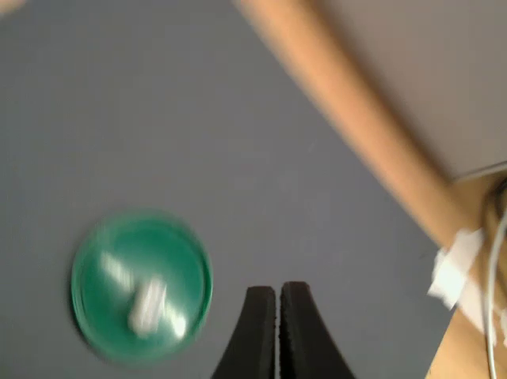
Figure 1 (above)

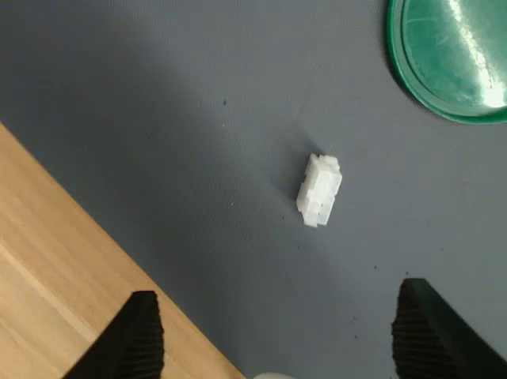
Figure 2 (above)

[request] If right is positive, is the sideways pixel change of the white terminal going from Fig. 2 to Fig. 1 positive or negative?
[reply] Negative
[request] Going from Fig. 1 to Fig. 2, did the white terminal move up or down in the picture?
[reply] Up
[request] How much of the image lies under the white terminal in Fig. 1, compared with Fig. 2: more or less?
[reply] Less
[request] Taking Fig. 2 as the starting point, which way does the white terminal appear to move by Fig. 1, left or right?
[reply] Left
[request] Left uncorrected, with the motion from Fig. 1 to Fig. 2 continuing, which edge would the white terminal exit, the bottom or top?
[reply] Top
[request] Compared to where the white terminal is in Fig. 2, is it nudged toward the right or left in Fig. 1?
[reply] Left
